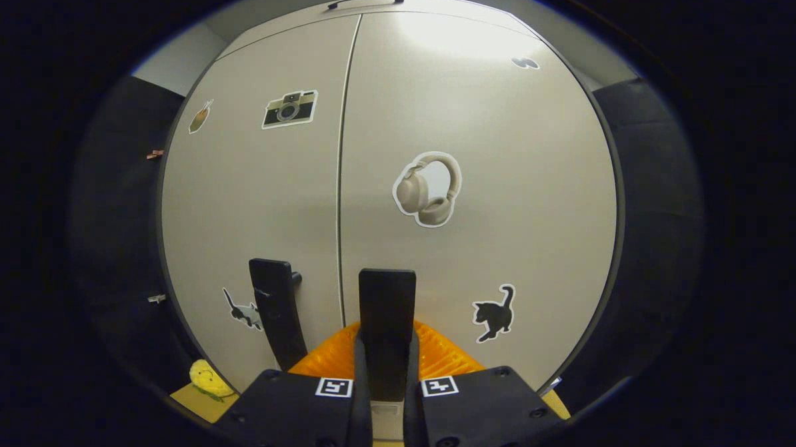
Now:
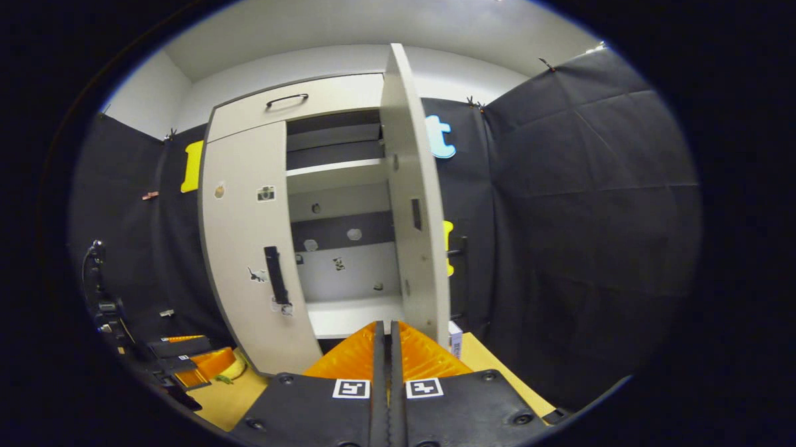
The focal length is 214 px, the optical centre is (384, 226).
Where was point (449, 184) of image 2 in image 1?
hidden
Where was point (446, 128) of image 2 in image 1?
hidden
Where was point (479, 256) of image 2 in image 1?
hidden
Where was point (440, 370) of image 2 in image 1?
on the gripper
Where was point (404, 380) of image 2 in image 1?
on the gripper
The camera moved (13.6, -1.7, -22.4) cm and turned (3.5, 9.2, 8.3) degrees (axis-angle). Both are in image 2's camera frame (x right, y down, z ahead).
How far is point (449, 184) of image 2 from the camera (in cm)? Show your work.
Same point in image 1: hidden, so can't triangulate
Depth by eye ≈ 86.3 cm
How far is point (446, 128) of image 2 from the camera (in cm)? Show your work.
Same point in image 1: hidden, so can't triangulate
Depth by eye ≈ 86.0 cm
